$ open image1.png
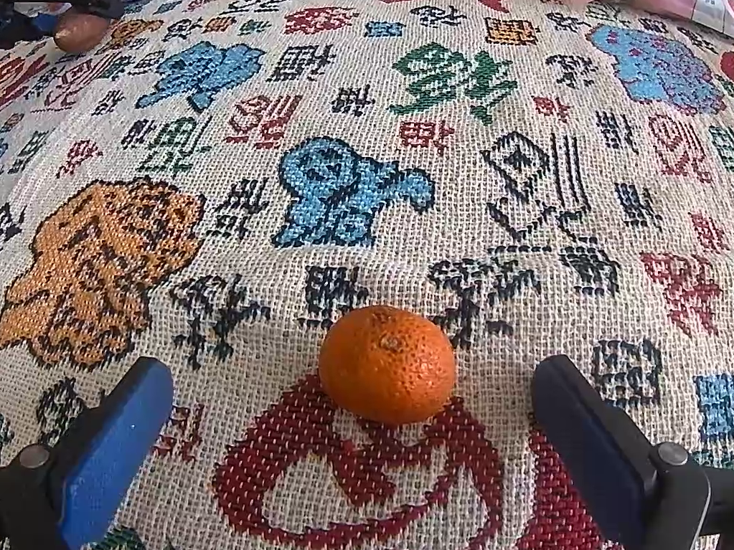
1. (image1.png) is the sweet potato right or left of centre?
left
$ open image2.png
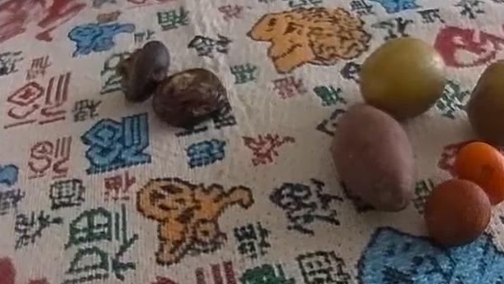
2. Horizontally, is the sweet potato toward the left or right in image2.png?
right
